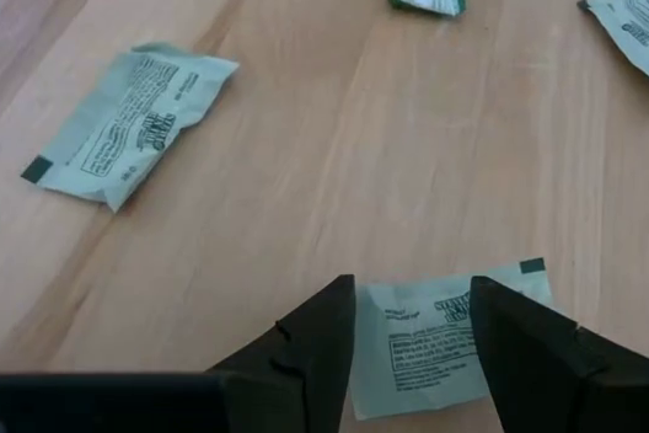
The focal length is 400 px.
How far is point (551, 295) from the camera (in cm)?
11.9
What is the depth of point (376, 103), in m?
0.134
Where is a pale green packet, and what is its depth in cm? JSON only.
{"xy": [155, 92], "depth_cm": 12.0}
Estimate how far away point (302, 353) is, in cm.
6.4
